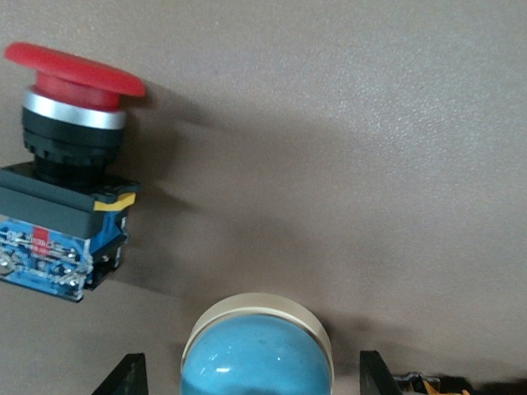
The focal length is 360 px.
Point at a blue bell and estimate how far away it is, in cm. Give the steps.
Position in the image: (256, 375)
Endpoints: (180, 371), (333, 371)
Size in the image = 333 - 180 = 153 px
True size ≈ 5.8 cm
Distance from the camera = focal length * true size / size in the image = 360 * 5.8 / 153 = 13.6 cm
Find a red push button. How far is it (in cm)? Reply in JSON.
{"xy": [64, 178], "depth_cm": 11.6}
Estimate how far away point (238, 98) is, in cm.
13.2
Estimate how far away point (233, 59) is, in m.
0.128
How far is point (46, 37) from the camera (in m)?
0.129
